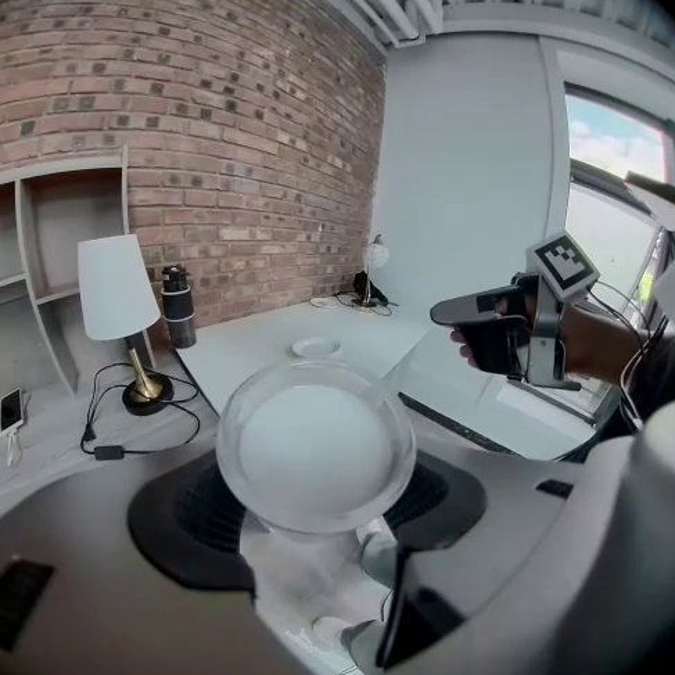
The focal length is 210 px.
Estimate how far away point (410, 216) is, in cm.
115.6
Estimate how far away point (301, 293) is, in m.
1.096
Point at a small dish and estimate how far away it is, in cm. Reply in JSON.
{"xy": [315, 347], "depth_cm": 70.4}
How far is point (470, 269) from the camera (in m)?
1.014
